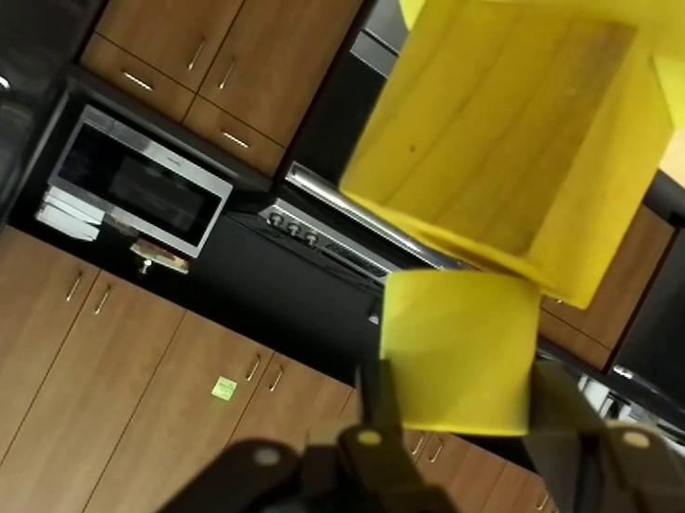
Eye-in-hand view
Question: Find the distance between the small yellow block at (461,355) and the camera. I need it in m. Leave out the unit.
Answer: 0.155

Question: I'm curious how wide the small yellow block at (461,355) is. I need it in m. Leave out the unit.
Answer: 0.036

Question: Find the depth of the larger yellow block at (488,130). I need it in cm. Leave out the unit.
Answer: 14.0

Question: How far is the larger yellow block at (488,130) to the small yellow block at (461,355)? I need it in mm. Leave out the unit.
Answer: 49

